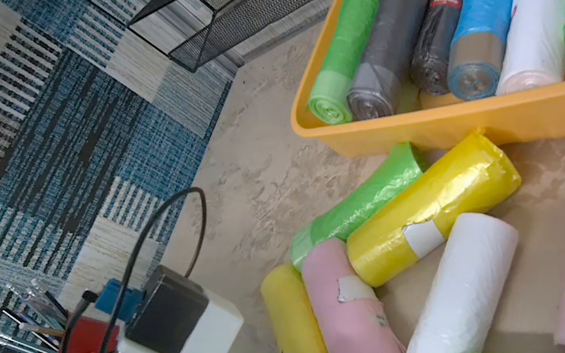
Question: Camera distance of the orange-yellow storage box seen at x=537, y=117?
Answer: Depth: 0.256 m.

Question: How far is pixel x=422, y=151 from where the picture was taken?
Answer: It's roughly 0.365 m from the lens.

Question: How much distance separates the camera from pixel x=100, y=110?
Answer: That's 0.793 m.

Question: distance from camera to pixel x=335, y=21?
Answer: Close to 0.487 m.

